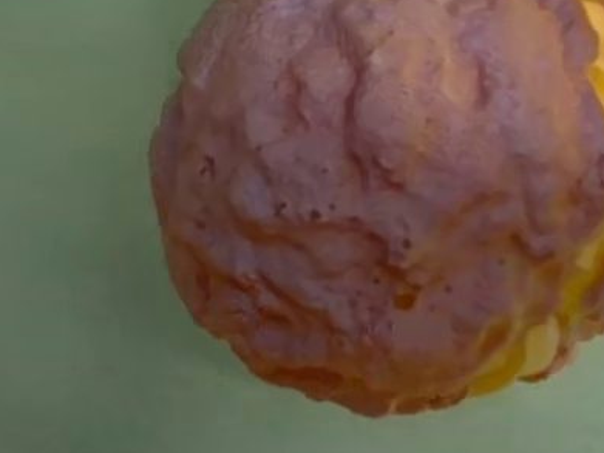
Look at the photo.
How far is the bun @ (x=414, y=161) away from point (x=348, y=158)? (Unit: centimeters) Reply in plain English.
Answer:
The direct distance between the bun @ (x=414, y=161) and point (x=348, y=158) works out to 0.8cm.
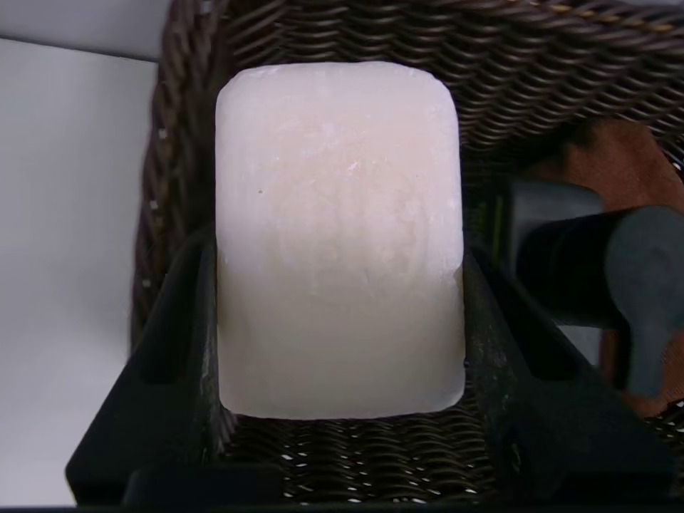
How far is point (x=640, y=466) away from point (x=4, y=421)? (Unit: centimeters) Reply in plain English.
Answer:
The direct distance between point (x=640, y=466) and point (x=4, y=421) works out to 25.7cm.
